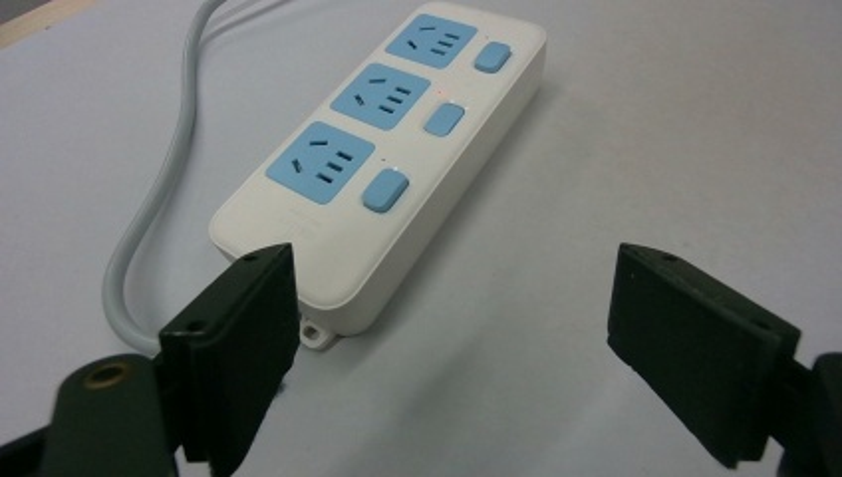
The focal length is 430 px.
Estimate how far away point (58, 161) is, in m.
0.237
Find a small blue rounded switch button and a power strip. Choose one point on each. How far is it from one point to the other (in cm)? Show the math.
Small blue rounded switch button: pixel (384, 191), depth ≈ 16.3 cm
Power strip: pixel (352, 193), depth ≈ 16.6 cm
Gap in the image plane ≈ 1.2 cm
Depth gap = 16.6 − 16.3 = 0.3 cm
Total distance = √(gap in the image plane² + depth gap²) = √(1.2² + 0.3²) = 1.2 cm
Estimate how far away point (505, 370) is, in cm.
15.1
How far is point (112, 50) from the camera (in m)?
0.289
